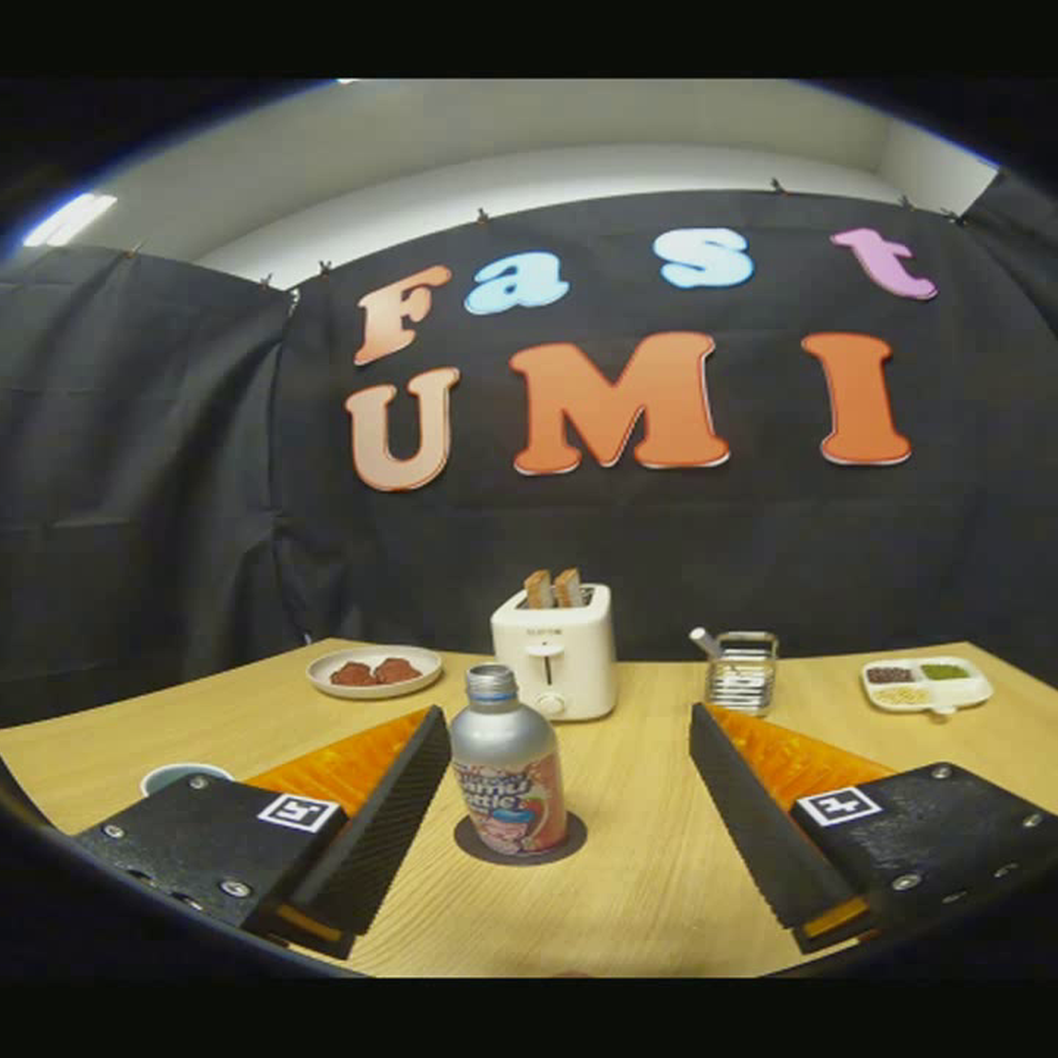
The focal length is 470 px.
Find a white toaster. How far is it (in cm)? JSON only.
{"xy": [550, 641], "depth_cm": 50.3}
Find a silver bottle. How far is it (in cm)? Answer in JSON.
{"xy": [504, 747], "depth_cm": 24.6}
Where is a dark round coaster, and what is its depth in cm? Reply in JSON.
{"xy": [472, 847], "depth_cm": 27.9}
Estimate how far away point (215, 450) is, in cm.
90.8
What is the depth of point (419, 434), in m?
0.928
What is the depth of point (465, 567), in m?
0.919
